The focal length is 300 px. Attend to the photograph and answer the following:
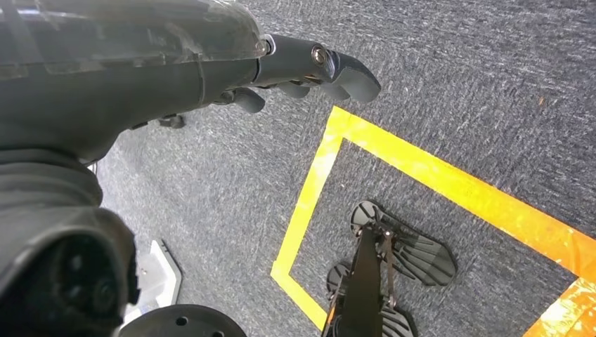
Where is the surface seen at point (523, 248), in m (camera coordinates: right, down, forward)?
(0.282, 0.099, 0.378)

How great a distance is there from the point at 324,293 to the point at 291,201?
194mm

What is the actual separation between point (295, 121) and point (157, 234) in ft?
2.466

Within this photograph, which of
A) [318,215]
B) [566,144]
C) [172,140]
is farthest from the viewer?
[172,140]

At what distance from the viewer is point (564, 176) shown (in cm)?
34.7

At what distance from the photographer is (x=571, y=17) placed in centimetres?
33.1

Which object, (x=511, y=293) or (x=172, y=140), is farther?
(x=172, y=140)

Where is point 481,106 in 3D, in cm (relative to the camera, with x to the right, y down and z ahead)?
(23.7, -8.4, 39.2)

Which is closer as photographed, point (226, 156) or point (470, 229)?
point (470, 229)

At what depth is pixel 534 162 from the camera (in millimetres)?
363

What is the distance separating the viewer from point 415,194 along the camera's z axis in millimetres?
460

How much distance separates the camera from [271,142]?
0.655 meters

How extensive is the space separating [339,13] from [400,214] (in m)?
0.350

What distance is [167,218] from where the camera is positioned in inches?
39.60

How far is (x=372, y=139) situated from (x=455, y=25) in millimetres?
194

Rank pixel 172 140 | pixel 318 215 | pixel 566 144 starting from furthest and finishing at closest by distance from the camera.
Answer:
pixel 172 140 > pixel 318 215 > pixel 566 144

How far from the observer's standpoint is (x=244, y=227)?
74.3cm

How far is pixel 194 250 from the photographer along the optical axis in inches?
35.93

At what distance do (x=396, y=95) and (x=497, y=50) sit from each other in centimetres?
13.8

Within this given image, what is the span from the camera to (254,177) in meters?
0.703

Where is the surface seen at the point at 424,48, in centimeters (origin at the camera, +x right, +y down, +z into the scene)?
(17.8, -17.6, 43.1)

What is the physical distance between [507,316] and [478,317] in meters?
0.036

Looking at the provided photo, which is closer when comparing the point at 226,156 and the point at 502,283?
the point at 502,283
